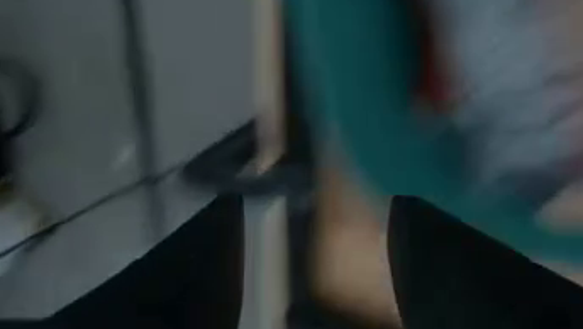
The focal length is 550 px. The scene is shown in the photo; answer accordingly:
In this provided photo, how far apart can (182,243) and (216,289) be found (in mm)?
10

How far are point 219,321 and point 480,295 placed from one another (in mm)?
35

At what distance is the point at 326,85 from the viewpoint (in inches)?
7.29

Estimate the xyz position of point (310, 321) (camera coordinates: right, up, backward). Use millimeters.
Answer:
(13, -110, -396)

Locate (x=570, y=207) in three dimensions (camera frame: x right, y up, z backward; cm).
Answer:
(8.8, -1.3, -17.8)

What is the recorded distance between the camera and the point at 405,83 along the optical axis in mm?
213

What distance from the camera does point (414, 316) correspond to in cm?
9.3

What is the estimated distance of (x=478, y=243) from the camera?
0.269ft

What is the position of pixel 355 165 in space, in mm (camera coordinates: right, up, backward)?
(22, 0, -190)

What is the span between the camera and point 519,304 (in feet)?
0.21

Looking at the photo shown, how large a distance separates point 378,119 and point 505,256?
0.13 meters

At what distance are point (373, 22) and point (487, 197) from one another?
0.244ft

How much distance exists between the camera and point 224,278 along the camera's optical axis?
0.267ft

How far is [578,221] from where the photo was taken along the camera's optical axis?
17.4cm

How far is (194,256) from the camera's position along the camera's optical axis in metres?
0.08

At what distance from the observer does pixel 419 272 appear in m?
0.09
